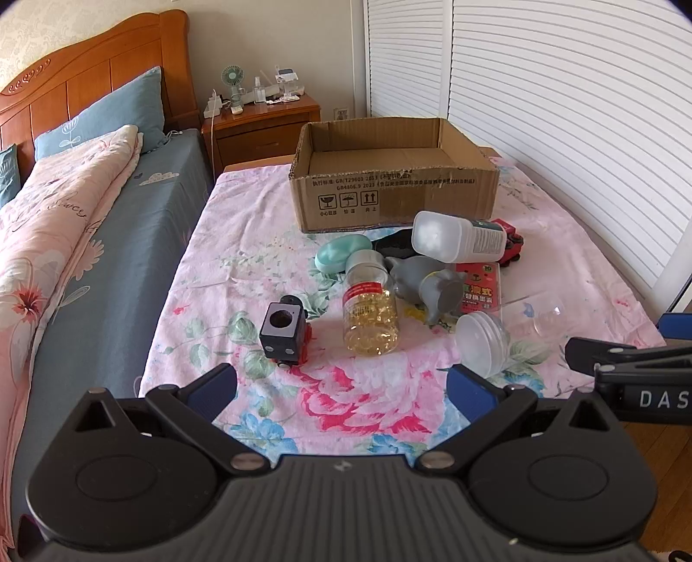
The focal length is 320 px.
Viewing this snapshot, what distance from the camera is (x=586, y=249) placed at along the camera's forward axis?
0.338 metres

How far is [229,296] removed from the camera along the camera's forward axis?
0.329 m

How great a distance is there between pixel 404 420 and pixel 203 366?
181 millimetres

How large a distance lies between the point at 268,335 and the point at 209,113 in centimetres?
130.9

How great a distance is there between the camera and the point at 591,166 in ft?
1.427

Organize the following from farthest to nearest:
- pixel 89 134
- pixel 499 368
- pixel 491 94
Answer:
pixel 89 134 → pixel 491 94 → pixel 499 368

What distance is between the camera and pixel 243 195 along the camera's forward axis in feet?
1.585

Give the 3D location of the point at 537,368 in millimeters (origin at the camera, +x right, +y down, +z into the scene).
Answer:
(172, 69, 240)

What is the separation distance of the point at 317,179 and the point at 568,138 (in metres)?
0.521

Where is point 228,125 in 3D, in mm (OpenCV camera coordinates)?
(-436, -634, 1071)

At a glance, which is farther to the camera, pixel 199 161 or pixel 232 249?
pixel 199 161

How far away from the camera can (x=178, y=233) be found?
71.8 cm

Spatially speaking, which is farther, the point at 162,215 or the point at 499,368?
the point at 162,215

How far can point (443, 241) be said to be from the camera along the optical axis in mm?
286

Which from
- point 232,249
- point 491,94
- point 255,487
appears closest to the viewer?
point 255,487

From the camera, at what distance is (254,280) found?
346 millimetres

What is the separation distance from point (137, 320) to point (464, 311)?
0.463 metres

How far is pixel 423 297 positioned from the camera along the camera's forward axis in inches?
10.54

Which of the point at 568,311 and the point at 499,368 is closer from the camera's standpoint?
the point at 499,368

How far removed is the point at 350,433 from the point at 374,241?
21.0cm

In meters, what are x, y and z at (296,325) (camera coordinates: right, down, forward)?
(-0.033, 0.026, 0.235)

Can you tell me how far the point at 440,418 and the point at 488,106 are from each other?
77.4 centimetres

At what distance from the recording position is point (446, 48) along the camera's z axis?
704mm
